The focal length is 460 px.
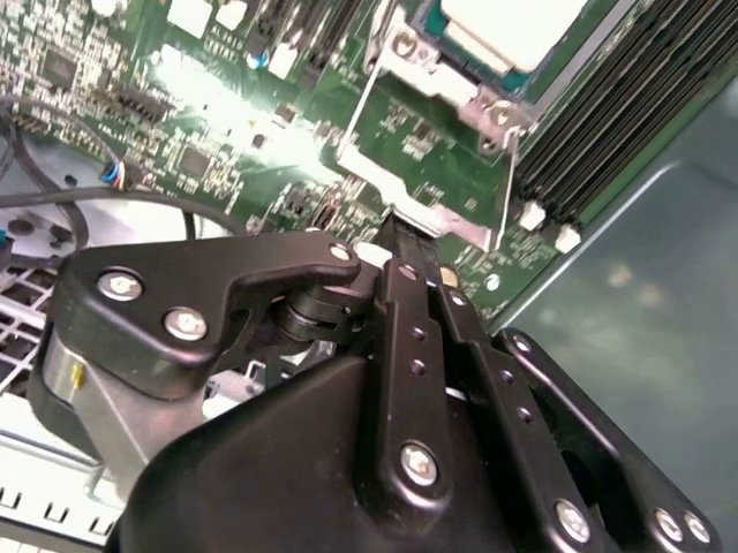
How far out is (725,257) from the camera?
0.481ft

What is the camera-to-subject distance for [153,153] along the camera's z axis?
0.193m

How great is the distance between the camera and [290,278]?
0.099m

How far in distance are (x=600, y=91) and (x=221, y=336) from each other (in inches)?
6.83

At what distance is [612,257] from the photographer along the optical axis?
0.189 metres

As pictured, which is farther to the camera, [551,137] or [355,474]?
[551,137]

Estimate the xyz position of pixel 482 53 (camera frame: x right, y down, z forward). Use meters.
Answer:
(0.042, -0.080, 0.165)

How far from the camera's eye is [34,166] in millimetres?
193

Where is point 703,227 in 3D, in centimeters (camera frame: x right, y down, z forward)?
(11.8, -1.6, 15.8)

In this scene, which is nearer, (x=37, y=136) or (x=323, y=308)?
(x=323, y=308)

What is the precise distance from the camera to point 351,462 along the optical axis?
66 mm

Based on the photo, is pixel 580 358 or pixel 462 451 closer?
pixel 462 451

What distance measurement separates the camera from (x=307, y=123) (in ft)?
0.609

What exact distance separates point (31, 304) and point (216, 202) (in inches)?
3.62

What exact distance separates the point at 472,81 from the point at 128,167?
14.7 centimetres

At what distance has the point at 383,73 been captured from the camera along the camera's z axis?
174mm

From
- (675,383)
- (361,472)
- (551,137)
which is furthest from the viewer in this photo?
(551,137)

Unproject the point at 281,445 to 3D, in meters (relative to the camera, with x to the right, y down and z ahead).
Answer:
(-0.012, 0.024, 0.063)

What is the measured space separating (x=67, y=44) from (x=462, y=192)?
0.166 meters

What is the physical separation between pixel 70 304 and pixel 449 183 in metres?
0.161

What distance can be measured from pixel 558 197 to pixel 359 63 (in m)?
0.100

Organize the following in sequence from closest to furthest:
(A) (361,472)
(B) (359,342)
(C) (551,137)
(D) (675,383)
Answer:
(A) (361,472) → (B) (359,342) → (D) (675,383) → (C) (551,137)

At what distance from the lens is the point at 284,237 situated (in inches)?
4.26
